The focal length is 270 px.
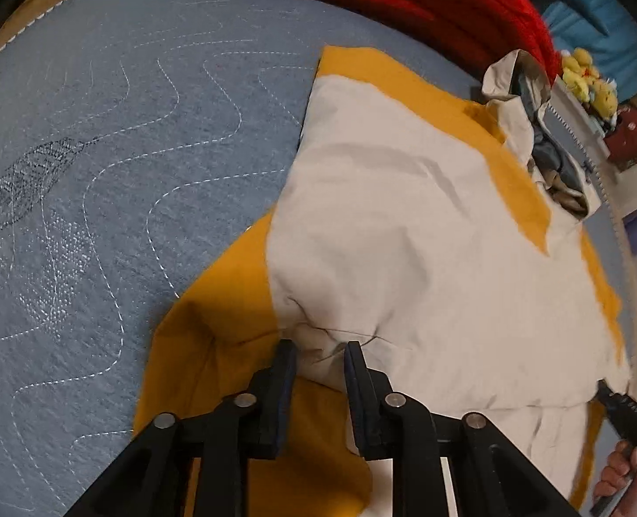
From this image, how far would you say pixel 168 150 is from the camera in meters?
0.148

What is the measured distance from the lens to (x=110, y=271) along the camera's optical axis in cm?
11.5

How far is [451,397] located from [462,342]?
0.108 ft

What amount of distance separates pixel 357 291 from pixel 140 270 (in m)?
0.113

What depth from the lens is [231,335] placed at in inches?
4.18

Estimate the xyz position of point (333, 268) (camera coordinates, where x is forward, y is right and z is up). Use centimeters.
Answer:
(12.1, 0.7, -0.4)

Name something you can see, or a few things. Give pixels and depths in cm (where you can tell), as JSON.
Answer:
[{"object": "hood", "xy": [536, 124]}, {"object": "red blanket", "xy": [431, 10]}, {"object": "blue quilted bed", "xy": [101, 154], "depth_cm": 12.8}]

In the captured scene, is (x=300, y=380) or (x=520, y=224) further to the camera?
(x=520, y=224)

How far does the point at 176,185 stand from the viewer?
14.5 centimetres

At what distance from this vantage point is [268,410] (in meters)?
0.072

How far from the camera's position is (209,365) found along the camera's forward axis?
0.103 metres

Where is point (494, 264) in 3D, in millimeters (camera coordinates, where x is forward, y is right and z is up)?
(165, 126, -2)

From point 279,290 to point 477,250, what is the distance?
13.2 cm

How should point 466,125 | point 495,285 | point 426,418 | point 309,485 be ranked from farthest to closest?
point 466,125
point 495,285
point 309,485
point 426,418

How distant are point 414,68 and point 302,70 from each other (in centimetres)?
20.2

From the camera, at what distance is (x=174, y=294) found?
4.87 inches

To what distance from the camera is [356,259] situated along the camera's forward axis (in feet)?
0.408

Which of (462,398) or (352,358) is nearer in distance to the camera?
(352,358)
